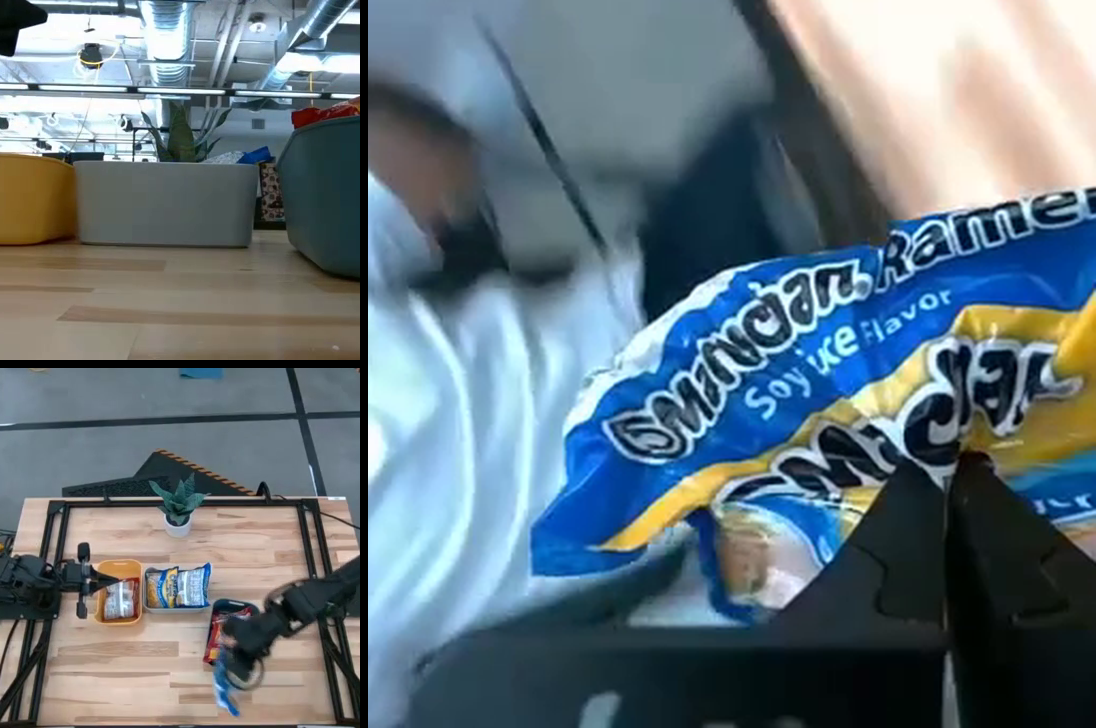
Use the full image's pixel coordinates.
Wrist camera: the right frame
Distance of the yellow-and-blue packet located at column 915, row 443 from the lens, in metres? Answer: 0.097 metres
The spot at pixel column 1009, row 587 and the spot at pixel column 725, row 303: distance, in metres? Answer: 0.065 metres
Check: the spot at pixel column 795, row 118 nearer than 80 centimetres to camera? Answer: yes
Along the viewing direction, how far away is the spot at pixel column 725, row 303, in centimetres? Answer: 11.2 centimetres
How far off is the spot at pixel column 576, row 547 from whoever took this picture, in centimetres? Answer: 12.4 centimetres
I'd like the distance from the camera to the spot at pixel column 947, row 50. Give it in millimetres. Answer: 269 millimetres
